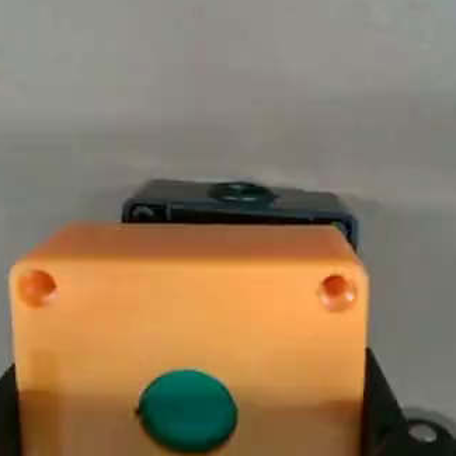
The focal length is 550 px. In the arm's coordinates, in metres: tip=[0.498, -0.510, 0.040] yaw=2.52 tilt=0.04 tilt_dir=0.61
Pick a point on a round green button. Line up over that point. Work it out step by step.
Round green button: pixel (187, 410)
Spot straight below the gripper: (202, 359)
Error right in the image ≈ 0.000 m
Error up in the image ≈ 0.009 m, after correcting for the viewing angle (in raw pixels, the point is below the landing spot)
Image right, in the arm's axes = (cos(yaw), sin(yaw)) = (cos(2.52), sin(2.52)) = (-0.813, 0.582)
Image up, in the arm's axes = (-sin(yaw), cos(yaw)) = (-0.582, -0.813)
Move = error right * image right + error up * image up = 0.000 * (-0.813, 0.582) + 0.009 * (-0.582, -0.813) = (-0.005, -0.007) m
New position = tip + move = (0.498, -0.510) + (-0.005, -0.007) = (0.493, -0.517) m
Distance to move = sqrt((-0.005)^2 + (-0.007)^2) = 0.009 m
Already lined up (within 0.02 m)? 0.009 < 0.02, so yes
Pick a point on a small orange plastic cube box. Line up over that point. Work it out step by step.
Small orange plastic cube box: pixel (258, 309)
Spot straight below the gripper: (202, 359)
Error right in the image ≈ 0.016 m
Error up in the image ≈ 0.031 m
Image right, in the arm's axes = (cos(yaw), sin(yaw)) = (cos(2.52), sin(2.52)) = (-0.813, 0.582)
Image up, in the arm's axes = (-sin(yaw), cos(yaw)) = (-0.582, -0.813)
Move = error right * image right + error up * image up = 0.016 * (-0.813, 0.582) + 0.031 * (-0.582, -0.813) = (-0.031, -0.016) m
New position = tip + move = (0.498, -0.510) + (-0.031, -0.016) = (0.467, -0.526) m
Distance to move = sqrt((-0.031)^2 + (-0.016)^2) = 0.035 m
Already lined up (within 0.02 m)? 0.035 >= 0.02, so no
